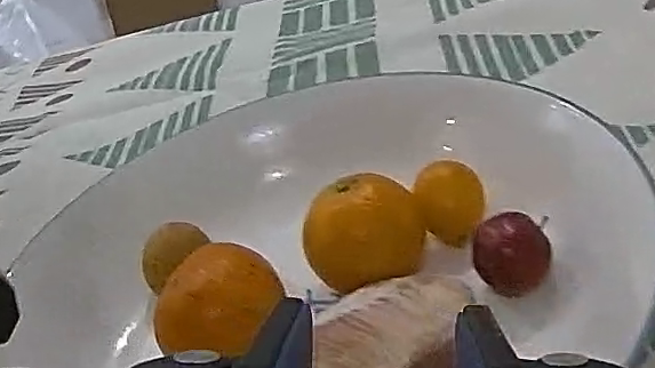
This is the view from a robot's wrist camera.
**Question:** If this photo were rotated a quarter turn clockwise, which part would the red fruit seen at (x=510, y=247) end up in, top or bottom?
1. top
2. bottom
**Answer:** 2

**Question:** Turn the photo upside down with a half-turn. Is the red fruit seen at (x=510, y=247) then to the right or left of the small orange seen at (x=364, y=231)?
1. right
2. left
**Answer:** 2

